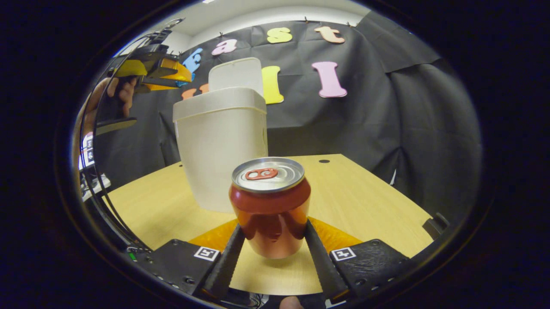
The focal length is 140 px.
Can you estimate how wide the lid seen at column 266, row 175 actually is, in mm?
The true width of the lid seen at column 266, row 175 is 51 millimetres.
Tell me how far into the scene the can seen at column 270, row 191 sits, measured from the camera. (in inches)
In this image, the depth of the can seen at column 270, row 191 is roughly 3.1 inches.
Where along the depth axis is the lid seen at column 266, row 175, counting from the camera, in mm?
From the viewpoint of this photo, the lid seen at column 266, row 175 is 92 millimetres away.
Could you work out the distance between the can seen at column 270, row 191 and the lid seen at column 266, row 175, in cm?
From the can seen at column 270, row 191 to the lid seen at column 266, row 175 it is 1.7 centimetres.
